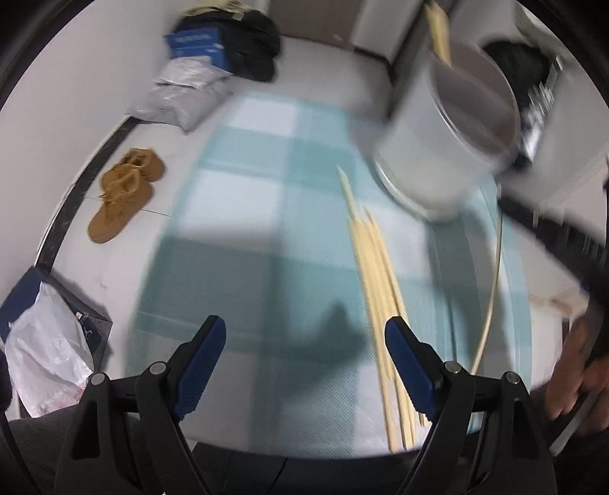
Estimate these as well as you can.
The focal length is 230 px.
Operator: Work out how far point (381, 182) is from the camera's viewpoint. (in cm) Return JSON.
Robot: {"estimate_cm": 23.3}
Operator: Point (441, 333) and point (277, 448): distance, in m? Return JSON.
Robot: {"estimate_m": 0.163}
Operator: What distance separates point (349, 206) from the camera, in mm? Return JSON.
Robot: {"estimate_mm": 208}
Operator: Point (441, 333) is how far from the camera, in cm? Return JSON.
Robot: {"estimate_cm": 17.6}
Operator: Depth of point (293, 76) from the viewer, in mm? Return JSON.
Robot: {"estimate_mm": 1081}
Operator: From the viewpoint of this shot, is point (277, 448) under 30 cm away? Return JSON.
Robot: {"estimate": true}
